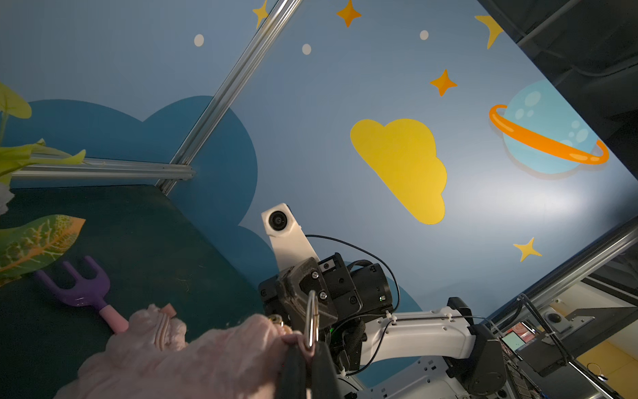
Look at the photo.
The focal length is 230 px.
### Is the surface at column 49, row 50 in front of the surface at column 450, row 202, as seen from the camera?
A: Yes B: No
A

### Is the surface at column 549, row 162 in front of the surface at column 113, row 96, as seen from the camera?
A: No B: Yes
A

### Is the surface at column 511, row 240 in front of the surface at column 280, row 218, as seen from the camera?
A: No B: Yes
A

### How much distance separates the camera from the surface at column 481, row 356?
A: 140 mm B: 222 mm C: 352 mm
C

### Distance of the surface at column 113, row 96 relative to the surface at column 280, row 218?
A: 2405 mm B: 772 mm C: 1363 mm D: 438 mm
D

